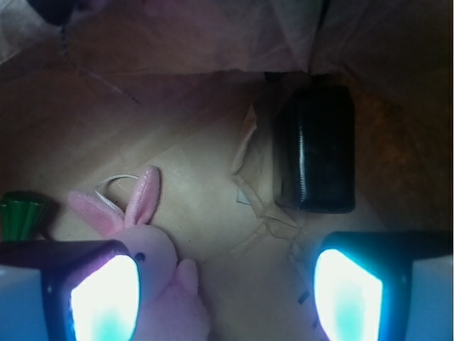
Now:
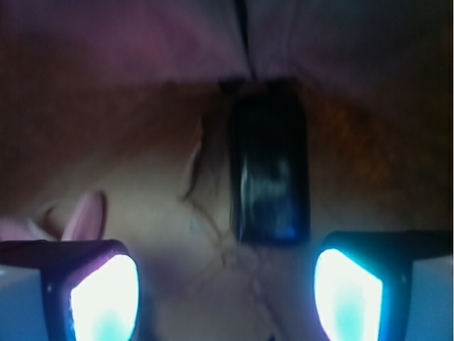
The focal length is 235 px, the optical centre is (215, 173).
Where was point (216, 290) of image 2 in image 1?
[259, 254]
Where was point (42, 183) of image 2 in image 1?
[103, 159]
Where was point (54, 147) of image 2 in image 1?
[114, 126]
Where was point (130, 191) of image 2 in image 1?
[184, 167]
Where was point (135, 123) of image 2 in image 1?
[187, 106]
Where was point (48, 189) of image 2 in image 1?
[109, 164]
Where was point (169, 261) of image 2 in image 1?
[218, 229]
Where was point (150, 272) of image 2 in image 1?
[202, 237]
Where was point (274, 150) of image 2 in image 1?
[328, 134]
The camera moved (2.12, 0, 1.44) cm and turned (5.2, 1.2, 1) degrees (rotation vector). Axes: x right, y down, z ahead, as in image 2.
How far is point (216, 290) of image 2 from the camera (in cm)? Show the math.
In image 1: (259, 254)
Lens distortion: small
With the camera's turn undone = (259, 254) rotated by (-5.2, -1.2, -1) degrees = (257, 278)
Shift in x = 257 − 216 = 41 px
Pixels from centre = 257 − 215 = 42 px
Depth = (focal length × move right − pixels from centre × move ahead) ÷ shift = (235 × 2.12 − 42 × 1.44) ÷ 41 = (498.2 − 60.48) ÷ 41 = 437.72 ÷ 41 = 10.7 cm
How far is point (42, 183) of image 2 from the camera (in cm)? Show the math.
In image 1: (103, 159)
Lens distortion: too large to triangulate
Depth by eye ≈ 10.9 cm
